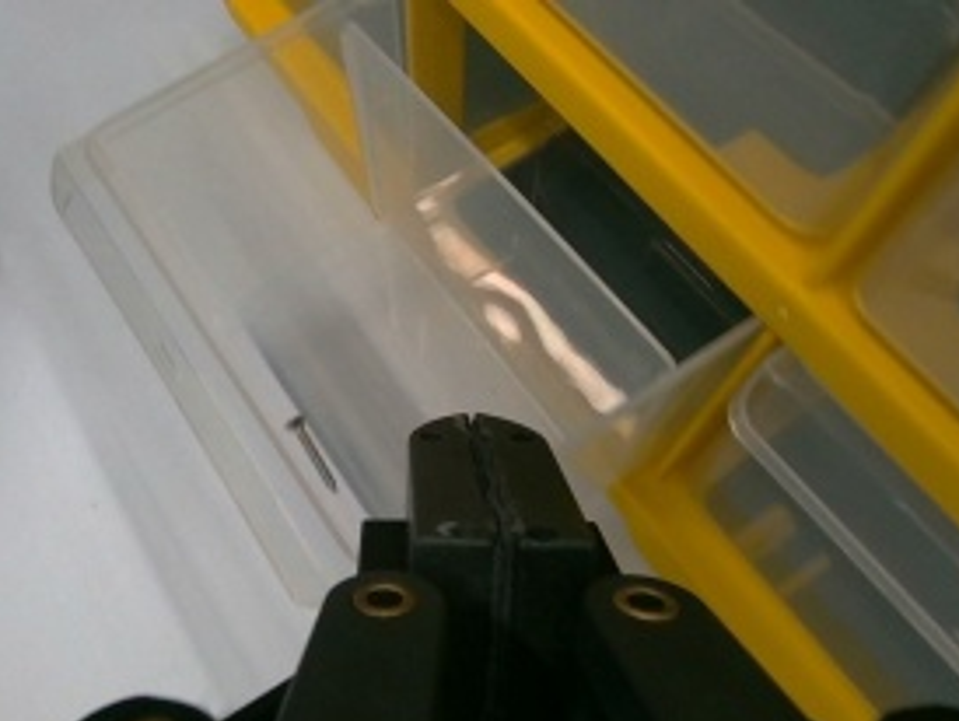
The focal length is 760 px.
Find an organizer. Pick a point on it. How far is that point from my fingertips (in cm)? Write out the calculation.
Where the fingertips would meet: at (454, 464), depth ≈ 11.2 cm
Organizer: at (341, 316), depth ≈ 26.3 cm
Forward = object depth − fingertip depth = 26.3 − 11.2 = 15.1 cm
Right of the fingertips ≈ -2.7 cm
Down from the fingertips ≈ -4.2 cm
Total distance = √(forward² + right² + down²) = √(15.1² + (-2.7)² + (-4.2)²) = 15.9 cm
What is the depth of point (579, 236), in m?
0.27
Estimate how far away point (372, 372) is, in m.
0.25
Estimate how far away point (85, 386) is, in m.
0.26
